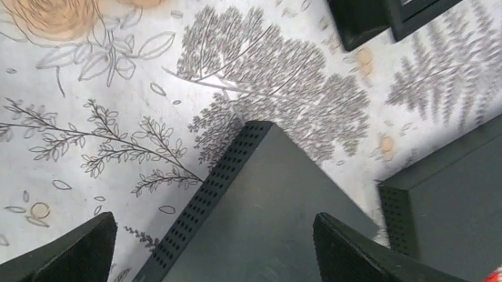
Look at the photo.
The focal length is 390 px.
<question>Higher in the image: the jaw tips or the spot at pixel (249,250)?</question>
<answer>The jaw tips.</answer>
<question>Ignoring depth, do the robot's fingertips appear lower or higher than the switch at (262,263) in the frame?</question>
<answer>Higher.</answer>
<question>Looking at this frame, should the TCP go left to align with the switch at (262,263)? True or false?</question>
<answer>False.</answer>
